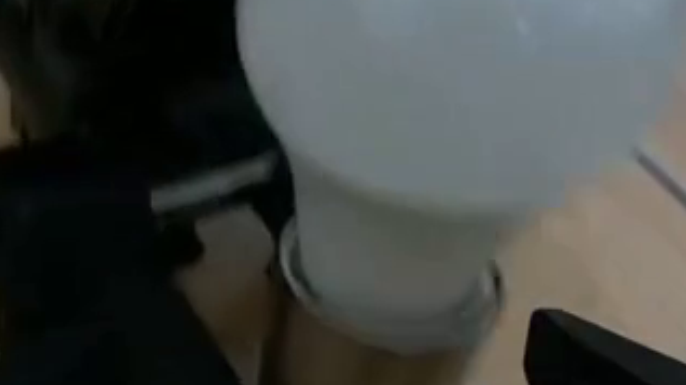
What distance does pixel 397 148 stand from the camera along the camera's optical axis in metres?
0.085

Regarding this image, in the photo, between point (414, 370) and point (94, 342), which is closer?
point (94, 342)

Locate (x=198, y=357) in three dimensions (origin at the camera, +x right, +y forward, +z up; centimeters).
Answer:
(-2.8, 13.3, -3.2)

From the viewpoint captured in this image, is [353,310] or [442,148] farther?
[353,310]

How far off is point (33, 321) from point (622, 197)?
22.9 cm

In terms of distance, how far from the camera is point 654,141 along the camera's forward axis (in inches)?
12.42

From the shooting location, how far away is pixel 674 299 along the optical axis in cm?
25.4

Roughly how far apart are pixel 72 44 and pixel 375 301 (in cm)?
8.8

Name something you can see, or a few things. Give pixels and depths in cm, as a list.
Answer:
- bulb (468,22): 7.8 cm

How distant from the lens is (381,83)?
3.23 inches

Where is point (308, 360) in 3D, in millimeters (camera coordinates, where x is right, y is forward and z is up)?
(-6, 123, -30)

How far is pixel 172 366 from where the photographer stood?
13.0 centimetres

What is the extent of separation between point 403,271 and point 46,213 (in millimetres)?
73

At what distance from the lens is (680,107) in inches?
13.30

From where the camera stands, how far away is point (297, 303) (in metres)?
0.118

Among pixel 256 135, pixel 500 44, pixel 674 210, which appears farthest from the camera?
pixel 674 210

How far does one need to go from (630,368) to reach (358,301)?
0.132 feet

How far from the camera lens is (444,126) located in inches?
3.27
